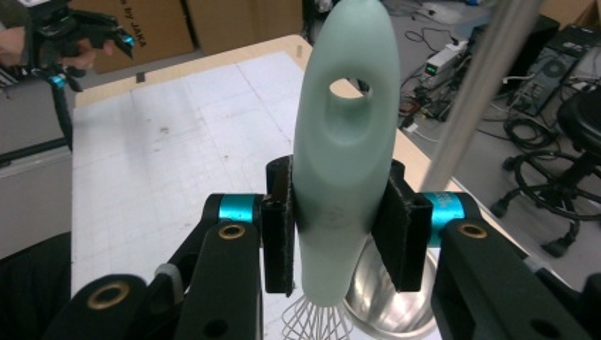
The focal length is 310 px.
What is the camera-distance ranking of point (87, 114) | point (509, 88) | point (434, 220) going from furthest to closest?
point (509, 88)
point (87, 114)
point (434, 220)

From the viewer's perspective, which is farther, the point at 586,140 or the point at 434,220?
the point at 586,140

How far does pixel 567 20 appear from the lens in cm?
180.5

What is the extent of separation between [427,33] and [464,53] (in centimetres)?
71.3

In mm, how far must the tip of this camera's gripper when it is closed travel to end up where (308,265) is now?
35

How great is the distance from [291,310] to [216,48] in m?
1.99

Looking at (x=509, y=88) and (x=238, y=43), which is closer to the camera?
(x=509, y=88)

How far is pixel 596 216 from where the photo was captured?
3.317ft

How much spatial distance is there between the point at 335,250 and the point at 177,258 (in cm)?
4.8

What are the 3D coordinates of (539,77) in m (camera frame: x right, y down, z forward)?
(1.120, -0.433, 1.433)

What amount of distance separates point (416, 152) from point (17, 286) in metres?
0.75

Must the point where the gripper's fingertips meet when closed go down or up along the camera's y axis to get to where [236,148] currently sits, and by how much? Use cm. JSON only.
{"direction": "up", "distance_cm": 4.6}

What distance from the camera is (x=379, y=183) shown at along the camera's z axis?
0.262 ft

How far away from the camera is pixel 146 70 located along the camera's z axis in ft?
6.34

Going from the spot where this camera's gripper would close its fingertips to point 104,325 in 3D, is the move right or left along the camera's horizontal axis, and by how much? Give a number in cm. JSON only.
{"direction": "left", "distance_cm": 3.9}

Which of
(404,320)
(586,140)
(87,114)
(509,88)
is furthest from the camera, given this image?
(509,88)

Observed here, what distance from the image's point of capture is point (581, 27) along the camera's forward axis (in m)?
1.45

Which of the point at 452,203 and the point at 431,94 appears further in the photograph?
the point at 431,94

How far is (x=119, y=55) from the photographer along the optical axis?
1906 mm

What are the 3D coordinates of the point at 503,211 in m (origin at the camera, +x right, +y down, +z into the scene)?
(0.781, 0.162, 1.173)

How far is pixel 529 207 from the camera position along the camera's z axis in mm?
1225

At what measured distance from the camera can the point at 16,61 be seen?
0.46m

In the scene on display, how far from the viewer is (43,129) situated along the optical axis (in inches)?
63.99

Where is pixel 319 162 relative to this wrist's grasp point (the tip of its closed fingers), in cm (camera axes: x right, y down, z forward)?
(-0.4, -0.8, -3.7)

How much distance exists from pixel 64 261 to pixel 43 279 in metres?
0.04

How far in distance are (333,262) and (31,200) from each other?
5.566 ft

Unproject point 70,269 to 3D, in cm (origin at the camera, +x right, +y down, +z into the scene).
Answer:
(-42.4, 18.5, 56.3)
